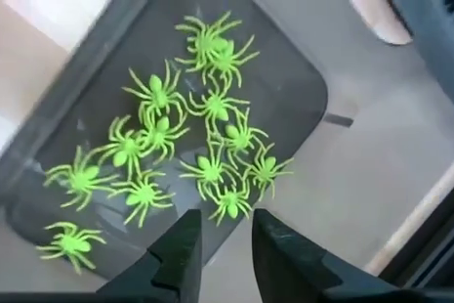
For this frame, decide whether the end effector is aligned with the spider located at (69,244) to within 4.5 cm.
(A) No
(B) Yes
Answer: (A)
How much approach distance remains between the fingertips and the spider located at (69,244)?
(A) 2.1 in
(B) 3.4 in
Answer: (A)
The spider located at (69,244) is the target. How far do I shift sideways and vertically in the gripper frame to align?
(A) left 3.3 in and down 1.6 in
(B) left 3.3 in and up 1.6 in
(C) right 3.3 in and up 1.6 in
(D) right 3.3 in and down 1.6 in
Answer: (A)
